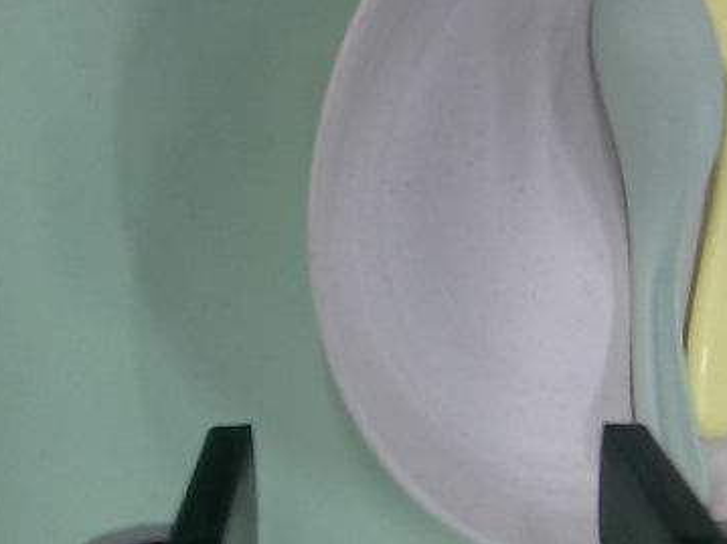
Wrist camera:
the spot at (428, 172) camera depth (mm): 230
closer to camera (the spot at (373, 33) vs the spot at (185, 518)): spot at (185, 518)
proximity winner the spot at (278, 451) vs the spot at (140, 92): spot at (140, 92)
depth of the spot at (258, 342) (mm): 227
distance from camera to the spot at (566, 102) (mm): 241
